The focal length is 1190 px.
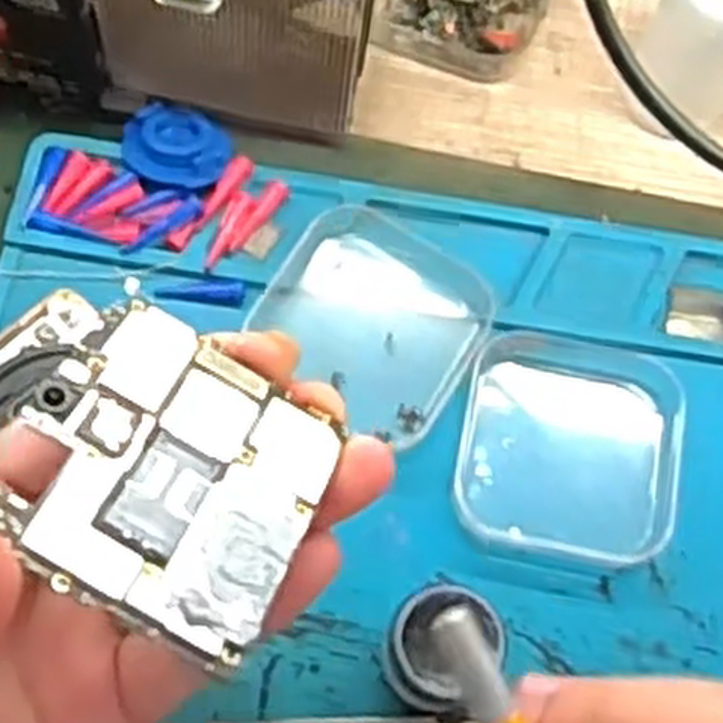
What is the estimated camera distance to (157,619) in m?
0.208

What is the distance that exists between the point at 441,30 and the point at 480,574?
0.183 meters

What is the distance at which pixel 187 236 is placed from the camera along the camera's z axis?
368 mm

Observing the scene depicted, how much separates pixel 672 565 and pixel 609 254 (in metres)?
0.099

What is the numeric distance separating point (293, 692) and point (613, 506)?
108mm

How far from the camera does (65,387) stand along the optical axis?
0.229 m

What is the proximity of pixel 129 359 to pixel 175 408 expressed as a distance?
0.014 m

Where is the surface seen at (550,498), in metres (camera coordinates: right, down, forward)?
(0.056, 0.041, 0.354)

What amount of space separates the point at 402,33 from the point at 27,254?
14.8 cm

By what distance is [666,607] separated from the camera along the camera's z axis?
1.128 feet

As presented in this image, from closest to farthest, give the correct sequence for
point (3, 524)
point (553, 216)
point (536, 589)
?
point (3, 524) → point (536, 589) → point (553, 216)

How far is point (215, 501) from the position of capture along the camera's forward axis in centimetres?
22.6

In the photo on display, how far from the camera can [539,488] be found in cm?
35.5

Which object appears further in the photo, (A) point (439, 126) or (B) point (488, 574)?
(A) point (439, 126)

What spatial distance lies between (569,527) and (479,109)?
147 millimetres

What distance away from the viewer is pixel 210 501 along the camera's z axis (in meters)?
0.226

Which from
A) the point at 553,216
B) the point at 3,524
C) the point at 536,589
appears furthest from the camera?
the point at 553,216

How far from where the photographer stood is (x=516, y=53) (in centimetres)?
41.0

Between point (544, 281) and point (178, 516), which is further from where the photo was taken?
point (544, 281)

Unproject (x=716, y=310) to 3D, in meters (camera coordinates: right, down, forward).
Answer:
(0.111, -0.016, 0.374)

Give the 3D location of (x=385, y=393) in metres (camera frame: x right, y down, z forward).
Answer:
(0.007, 0.010, 0.358)

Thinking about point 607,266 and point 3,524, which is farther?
point 607,266

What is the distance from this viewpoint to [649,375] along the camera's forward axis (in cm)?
35.9
